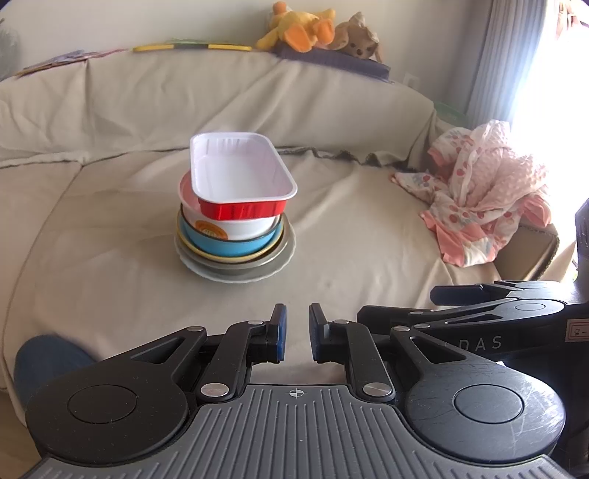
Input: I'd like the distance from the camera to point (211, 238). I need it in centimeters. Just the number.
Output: 30.4
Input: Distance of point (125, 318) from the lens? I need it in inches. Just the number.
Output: 11.7
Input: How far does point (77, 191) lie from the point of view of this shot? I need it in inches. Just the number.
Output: 17.8
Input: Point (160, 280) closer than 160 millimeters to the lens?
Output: Nope.
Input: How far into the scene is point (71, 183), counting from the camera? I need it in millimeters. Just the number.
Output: 477
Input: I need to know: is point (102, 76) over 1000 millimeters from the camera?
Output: Nope.
